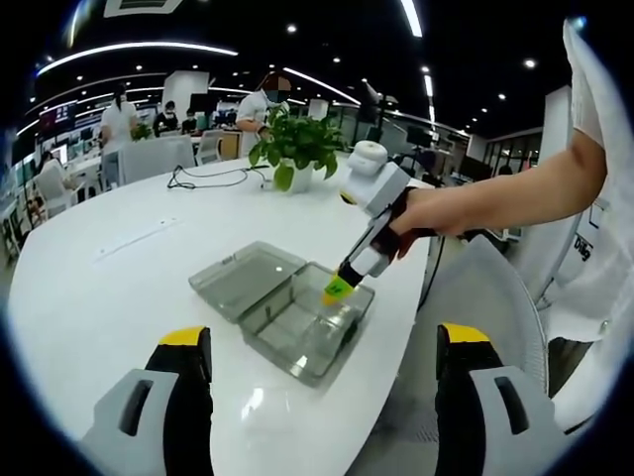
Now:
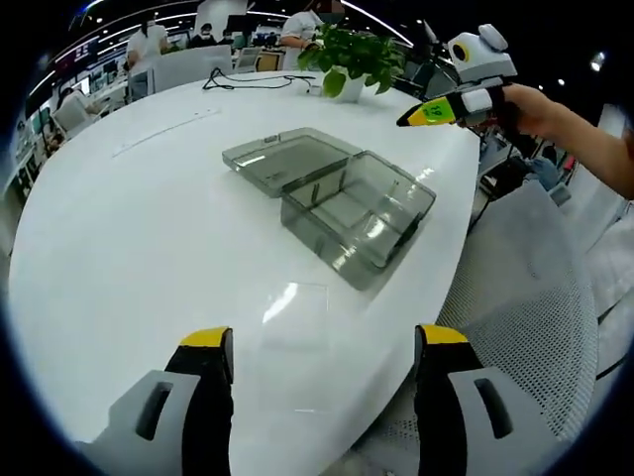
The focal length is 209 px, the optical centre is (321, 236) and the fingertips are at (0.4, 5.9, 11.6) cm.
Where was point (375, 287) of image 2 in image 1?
[327, 382]
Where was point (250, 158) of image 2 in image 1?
[212, 280]
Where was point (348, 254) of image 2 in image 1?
[299, 363]
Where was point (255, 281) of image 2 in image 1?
[230, 388]
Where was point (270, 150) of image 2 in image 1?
[228, 270]
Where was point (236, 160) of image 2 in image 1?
[200, 284]
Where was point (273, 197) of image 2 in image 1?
[233, 323]
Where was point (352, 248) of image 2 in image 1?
[302, 358]
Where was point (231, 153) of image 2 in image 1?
[195, 278]
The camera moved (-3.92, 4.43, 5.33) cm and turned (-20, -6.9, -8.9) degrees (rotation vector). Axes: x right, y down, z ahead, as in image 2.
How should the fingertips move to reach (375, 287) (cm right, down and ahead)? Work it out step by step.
Same point in image 1: (327, 382)
Lens distortion: too large to triangulate
Depth by eye ≈ 19.4 cm
Right of the camera ≈ 5.3 cm
Down from the camera ≈ 4.9 cm
Offset = (right, down, depth) − fingertips = (5.3, 4.9, 19.4) − (0.4, 5.9, 11.6) = (4.9, -1.0, 7.8) cm
Between the fingers? no
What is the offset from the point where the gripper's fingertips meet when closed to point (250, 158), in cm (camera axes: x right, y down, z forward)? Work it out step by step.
Same point in image 1: (212, 280)
Lens distortion: too large to triangulate
Depth by eye ≈ 24.1 cm
Right of the camera ≈ -9.0 cm
Down from the camera ≈ -10.0 cm
Offset = (right, down, depth) − fingertips = (-9.0, -10.0, 24.1) − (0.4, 5.9, 11.6) = (-9.4, -15.9, 12.5) cm
Between the fingers? no
